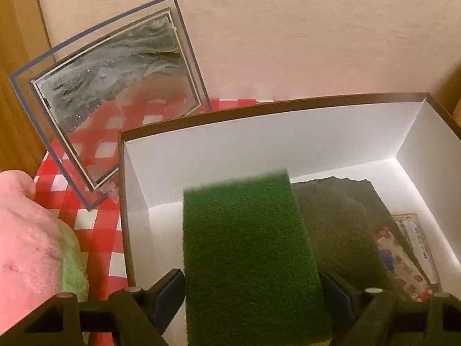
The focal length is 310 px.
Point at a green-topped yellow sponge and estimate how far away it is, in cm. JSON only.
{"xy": [250, 260], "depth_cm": 13.2}
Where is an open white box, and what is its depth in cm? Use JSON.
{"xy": [267, 144], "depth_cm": 30.8}
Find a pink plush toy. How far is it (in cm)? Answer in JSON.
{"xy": [1, 252], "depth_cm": 15.5}
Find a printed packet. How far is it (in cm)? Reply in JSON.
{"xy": [404, 256], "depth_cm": 29.3}
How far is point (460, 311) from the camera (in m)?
0.074
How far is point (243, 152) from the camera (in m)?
0.308
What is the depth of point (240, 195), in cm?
15.0
